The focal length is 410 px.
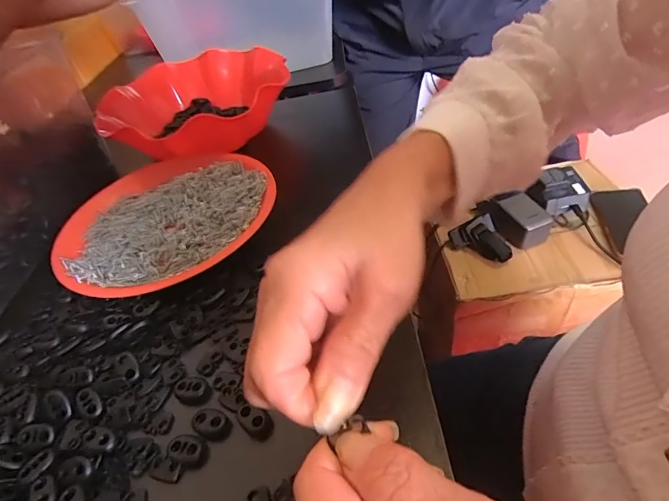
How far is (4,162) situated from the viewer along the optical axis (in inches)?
16.84

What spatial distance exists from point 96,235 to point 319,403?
0.320 meters

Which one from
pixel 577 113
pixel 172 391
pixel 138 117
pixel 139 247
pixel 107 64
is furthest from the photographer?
pixel 107 64

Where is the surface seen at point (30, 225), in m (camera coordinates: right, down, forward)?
(-0.287, -0.023, 0.384)

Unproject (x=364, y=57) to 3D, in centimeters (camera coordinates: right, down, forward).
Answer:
(5.5, -35.1, 74.3)

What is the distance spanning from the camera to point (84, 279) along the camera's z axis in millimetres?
320

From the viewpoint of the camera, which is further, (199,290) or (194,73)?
(194,73)

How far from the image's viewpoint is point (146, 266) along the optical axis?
1.104ft

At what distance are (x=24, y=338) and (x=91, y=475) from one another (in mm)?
144

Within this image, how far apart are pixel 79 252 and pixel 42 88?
45.1 centimetres

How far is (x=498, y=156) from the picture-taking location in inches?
10.47

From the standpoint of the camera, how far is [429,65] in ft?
2.451

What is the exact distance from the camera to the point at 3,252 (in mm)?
352

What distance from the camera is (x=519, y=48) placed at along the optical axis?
11.18 inches

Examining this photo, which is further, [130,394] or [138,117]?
[138,117]

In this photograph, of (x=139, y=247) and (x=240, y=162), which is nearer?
(x=139, y=247)

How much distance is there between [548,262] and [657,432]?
446 millimetres

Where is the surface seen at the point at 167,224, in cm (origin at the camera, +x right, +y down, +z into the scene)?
(-15.9, -2.4, 38.6)

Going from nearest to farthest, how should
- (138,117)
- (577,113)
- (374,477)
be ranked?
(374,477) < (577,113) < (138,117)

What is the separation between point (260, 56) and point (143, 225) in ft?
0.948

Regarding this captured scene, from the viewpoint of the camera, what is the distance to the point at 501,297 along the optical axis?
60.2 centimetres

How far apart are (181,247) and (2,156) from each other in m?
0.243

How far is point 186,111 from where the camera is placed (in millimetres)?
557
